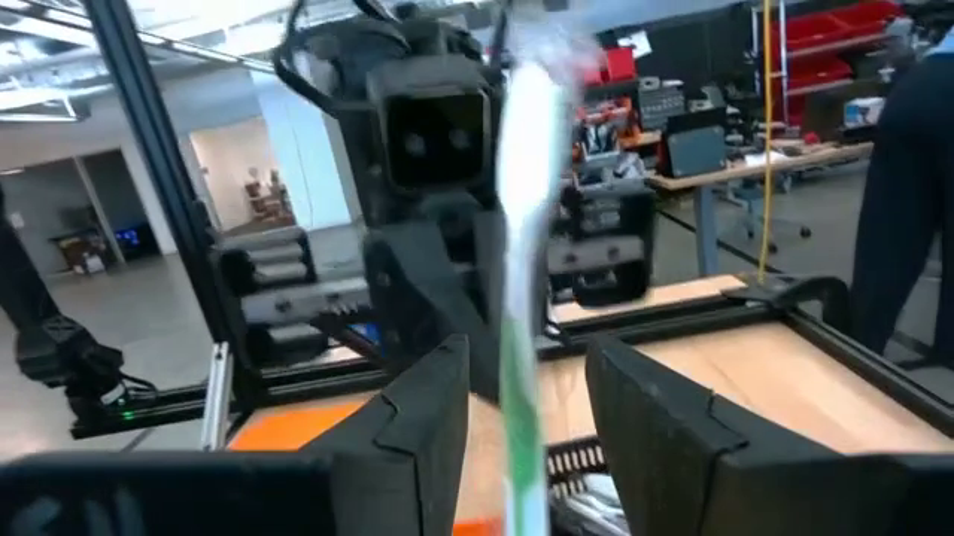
gripper-frame up/down to the green accent at column 522, row 425 ... down: 1.1 inches
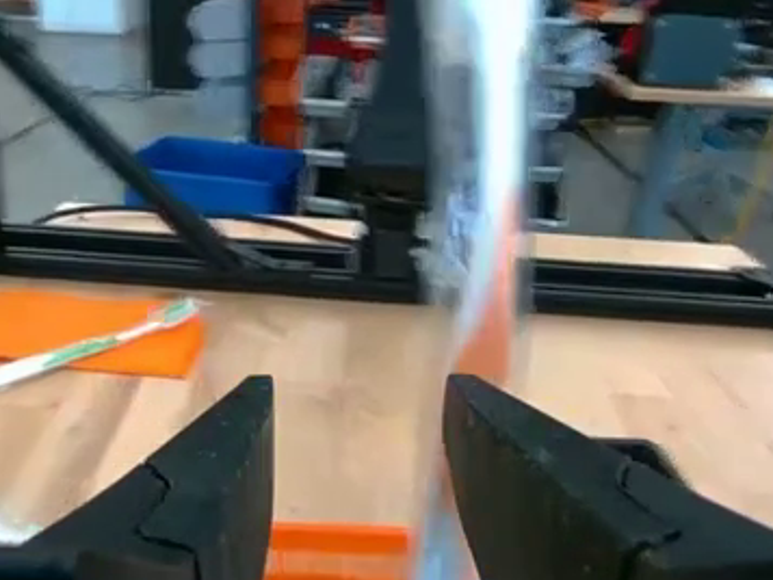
gripper-frame up/down to the orange basket at column 336, row 563 ... down: 6.5 inches
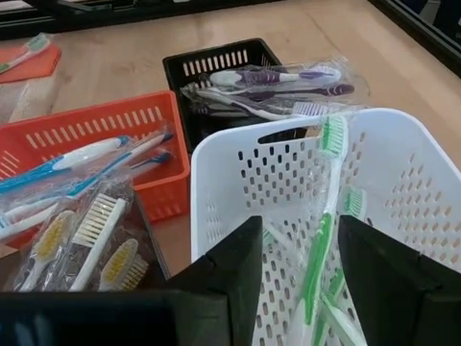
gripper-frame up/down to the green accent at column 320, row 246 ... down: 1.7 inches
